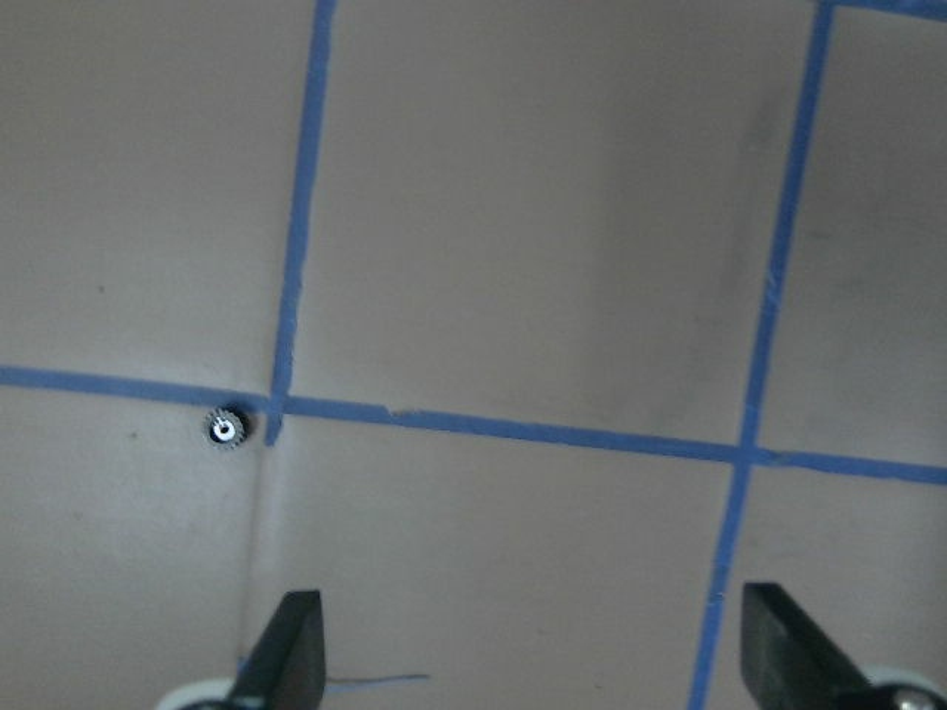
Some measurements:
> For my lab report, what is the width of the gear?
2.1cm
